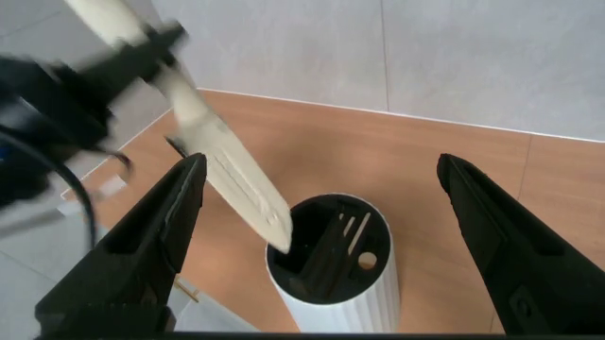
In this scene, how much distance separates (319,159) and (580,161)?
526 mm

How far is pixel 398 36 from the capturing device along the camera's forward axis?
0.65 meters

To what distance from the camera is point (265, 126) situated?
95.1cm

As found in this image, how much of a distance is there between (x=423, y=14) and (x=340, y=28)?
0.19 m

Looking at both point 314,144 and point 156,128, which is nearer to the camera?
point 314,144

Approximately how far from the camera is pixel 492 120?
0.67 meters

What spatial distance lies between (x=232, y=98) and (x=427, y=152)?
0.73 meters

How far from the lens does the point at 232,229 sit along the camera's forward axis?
0.69 metres

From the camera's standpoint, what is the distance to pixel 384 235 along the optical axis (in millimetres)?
349

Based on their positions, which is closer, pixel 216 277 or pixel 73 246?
pixel 216 277

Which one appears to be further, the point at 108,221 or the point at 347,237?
the point at 108,221

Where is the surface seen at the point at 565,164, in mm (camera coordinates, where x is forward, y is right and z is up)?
(587, 510, 7)

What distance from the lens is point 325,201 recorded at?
395 mm

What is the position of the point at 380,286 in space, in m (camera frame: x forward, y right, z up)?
(0.318, 0.083, -0.123)

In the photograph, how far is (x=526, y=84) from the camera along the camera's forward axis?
584 mm

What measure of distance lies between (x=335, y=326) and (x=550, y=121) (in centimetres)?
60.5

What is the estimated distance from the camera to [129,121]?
1.02m
